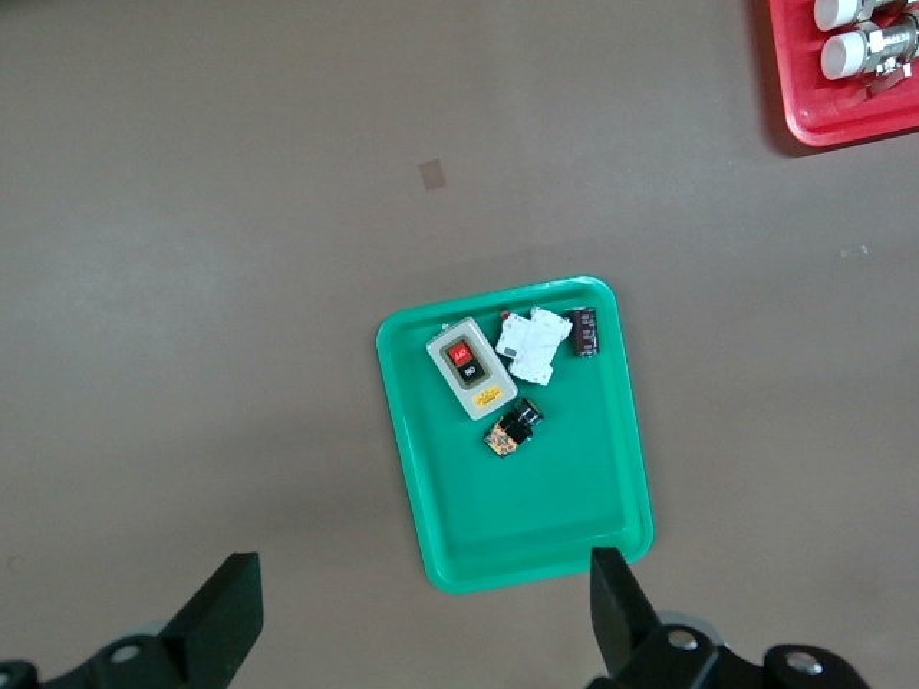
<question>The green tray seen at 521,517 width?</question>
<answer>10.4 inches</answer>
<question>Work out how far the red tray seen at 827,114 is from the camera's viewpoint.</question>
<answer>23.3 inches</answer>
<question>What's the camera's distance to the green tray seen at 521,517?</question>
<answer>25.7 inches</answer>
